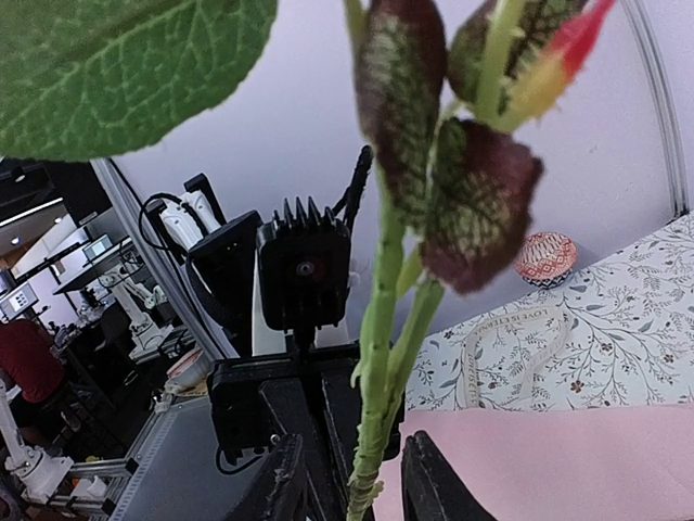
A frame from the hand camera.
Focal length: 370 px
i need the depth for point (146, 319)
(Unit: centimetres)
Around 119.5cm.
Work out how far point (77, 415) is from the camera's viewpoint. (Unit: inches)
Approximately 85.8in.
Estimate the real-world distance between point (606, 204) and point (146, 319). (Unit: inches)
Looks like 55.4in.
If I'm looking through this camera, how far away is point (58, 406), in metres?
Roughly 2.039m.
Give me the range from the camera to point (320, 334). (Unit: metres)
The camera is 0.187m from point (320, 334).
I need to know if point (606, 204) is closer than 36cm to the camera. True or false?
false
